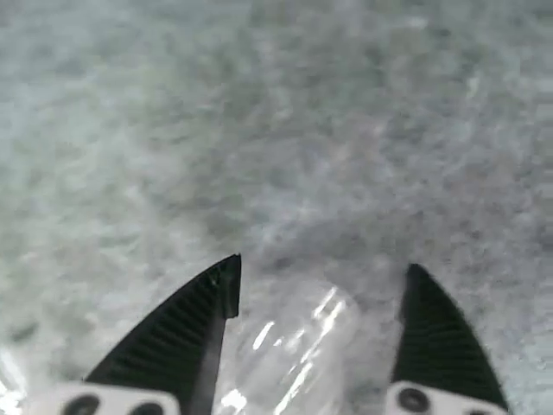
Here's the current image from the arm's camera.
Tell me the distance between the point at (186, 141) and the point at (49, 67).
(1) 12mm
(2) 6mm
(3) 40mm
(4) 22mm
(3) 40mm
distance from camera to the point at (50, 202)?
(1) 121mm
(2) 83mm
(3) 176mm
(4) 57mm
(1) 121mm
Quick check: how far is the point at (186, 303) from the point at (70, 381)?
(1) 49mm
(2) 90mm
(2) 90mm
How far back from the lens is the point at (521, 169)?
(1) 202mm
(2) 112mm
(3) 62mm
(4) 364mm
(2) 112mm
